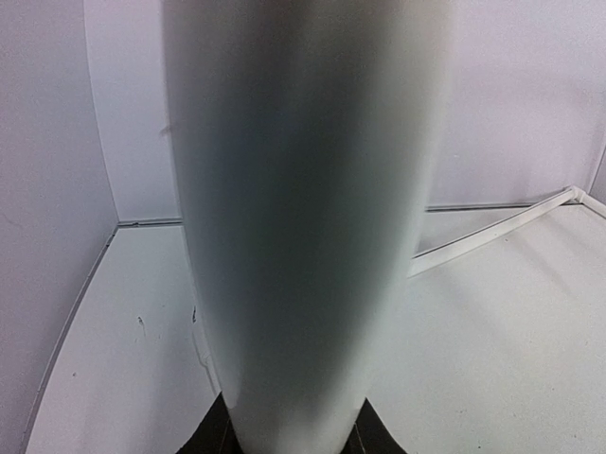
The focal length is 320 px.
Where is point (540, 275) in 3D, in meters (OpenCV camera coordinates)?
(0.367, 0.082, 0.382)

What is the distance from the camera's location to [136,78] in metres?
0.40

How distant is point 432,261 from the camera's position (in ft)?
1.34

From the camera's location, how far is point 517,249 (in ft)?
1.44

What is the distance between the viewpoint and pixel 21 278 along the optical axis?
24.4 cm

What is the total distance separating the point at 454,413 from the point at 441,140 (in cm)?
42.9

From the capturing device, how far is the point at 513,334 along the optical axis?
0.30 meters

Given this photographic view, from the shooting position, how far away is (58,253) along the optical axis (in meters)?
0.32

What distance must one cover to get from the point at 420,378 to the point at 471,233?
0.30 metres

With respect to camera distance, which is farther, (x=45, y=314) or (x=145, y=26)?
(x=145, y=26)

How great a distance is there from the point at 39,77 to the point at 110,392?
0.35m

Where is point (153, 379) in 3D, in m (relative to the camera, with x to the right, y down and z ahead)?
(-0.133, 0.150, 0.259)

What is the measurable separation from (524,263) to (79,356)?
603 mm

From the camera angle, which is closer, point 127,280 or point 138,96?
point 127,280

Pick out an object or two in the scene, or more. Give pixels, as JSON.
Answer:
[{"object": "corner post", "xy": [303, 235]}]

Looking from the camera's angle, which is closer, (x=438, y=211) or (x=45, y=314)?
(x=45, y=314)

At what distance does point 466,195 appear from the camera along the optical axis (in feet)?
1.94

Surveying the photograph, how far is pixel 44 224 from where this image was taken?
294mm
